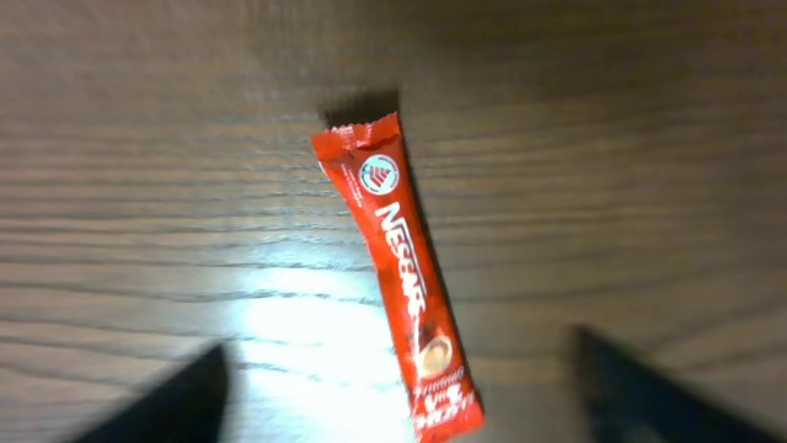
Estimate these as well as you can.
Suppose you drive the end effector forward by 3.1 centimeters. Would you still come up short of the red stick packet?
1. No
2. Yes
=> 2.
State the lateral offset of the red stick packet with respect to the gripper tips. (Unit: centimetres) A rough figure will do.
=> 1 centimeter to the left
